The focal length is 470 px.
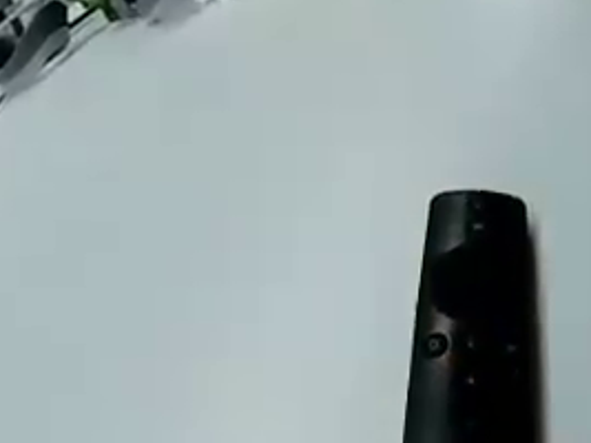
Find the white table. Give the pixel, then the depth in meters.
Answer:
[156, 320], 0.187 meters

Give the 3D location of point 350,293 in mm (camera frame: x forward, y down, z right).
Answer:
(164, 25, 19)

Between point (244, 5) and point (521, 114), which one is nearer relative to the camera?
point (521, 114)

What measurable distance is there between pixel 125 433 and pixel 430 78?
0.758 ft

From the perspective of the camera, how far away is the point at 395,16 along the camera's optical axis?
32.9 cm

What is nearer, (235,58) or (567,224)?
(567,224)

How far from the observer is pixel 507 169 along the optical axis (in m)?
0.184

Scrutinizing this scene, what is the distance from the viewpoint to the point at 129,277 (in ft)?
0.689

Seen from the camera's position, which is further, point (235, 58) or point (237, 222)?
point (235, 58)

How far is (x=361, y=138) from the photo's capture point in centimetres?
22.6

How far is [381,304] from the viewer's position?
157mm

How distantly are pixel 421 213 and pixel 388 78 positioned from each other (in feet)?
0.374

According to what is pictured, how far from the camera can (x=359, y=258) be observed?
174mm

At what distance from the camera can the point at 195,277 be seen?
194mm

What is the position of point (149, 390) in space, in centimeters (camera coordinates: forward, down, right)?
(16.5, 5.9, -5.9)

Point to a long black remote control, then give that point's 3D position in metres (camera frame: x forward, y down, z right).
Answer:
(468, 384), at (0.109, 0.042, 0.043)

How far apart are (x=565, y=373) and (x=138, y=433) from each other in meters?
0.151

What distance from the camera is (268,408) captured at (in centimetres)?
14.5

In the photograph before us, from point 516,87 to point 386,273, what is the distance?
0.140m
